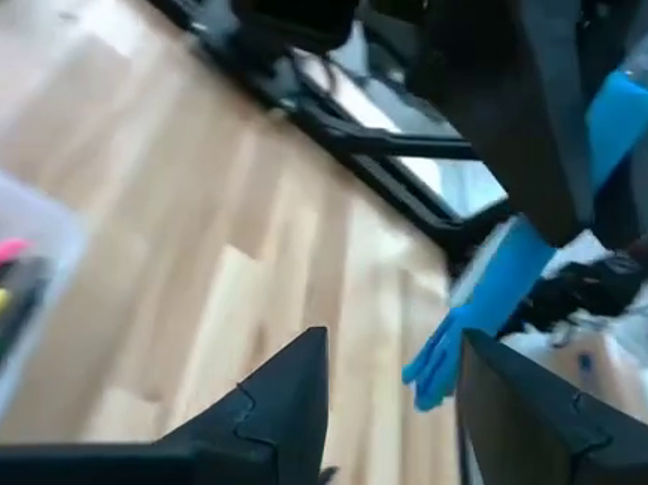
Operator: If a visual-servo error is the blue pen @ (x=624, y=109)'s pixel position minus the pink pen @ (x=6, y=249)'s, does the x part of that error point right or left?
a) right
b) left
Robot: a) right
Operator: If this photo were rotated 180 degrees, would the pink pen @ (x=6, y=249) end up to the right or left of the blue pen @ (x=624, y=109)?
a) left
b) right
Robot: b) right
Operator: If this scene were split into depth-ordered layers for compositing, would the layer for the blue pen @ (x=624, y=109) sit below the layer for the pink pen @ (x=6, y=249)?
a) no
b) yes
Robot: a) no
